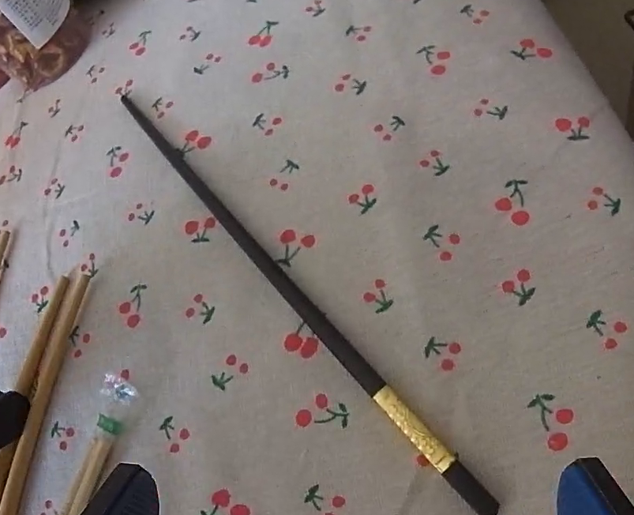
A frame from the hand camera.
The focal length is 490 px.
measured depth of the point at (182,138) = 10.1 inches
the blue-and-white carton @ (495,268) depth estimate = Not in the image
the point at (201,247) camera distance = 9.0 inches
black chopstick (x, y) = (298,299)
